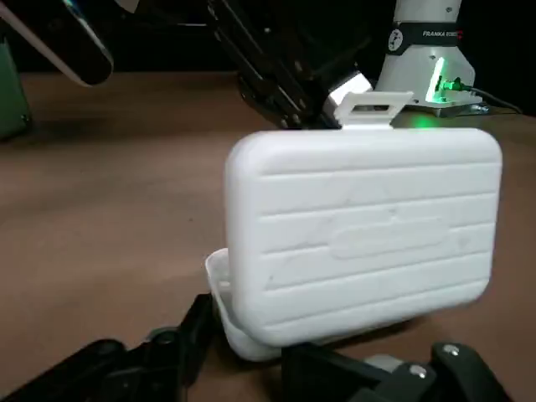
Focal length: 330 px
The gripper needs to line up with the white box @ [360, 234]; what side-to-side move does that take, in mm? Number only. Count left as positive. -38
